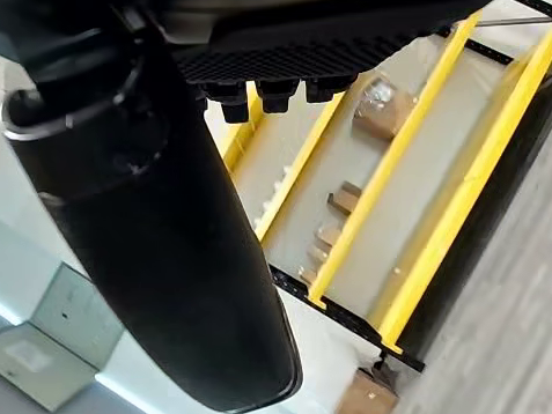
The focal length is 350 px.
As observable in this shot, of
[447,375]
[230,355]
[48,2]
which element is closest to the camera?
[48,2]

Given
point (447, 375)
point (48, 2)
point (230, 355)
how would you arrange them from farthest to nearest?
point (447, 375)
point (230, 355)
point (48, 2)

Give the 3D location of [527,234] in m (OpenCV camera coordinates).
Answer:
(0.960, 0.102, 1.450)

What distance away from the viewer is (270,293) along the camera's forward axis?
0.074 metres

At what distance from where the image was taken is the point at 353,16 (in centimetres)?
5.2

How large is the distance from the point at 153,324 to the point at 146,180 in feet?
0.097

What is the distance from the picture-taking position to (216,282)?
0.062m

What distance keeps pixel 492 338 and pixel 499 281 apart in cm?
24.1

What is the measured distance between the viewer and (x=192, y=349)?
6.8 centimetres

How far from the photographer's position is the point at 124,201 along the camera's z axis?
5.1 cm

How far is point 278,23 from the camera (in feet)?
0.170

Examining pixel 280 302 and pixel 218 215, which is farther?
pixel 280 302

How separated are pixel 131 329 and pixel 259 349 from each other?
0.027 meters

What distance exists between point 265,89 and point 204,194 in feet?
0.221

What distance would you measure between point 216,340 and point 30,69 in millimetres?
56

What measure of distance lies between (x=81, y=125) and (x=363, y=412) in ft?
6.264

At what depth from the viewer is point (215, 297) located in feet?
0.209

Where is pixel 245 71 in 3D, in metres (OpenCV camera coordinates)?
(-0.006, -0.027, 0.068)

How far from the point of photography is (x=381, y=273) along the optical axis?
2007mm

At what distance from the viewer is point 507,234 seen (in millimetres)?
1582

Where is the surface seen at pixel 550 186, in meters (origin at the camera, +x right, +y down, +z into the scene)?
(1.050, -0.081, 1.455)

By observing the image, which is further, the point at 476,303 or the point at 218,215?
the point at 476,303

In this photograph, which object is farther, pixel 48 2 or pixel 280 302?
pixel 280 302
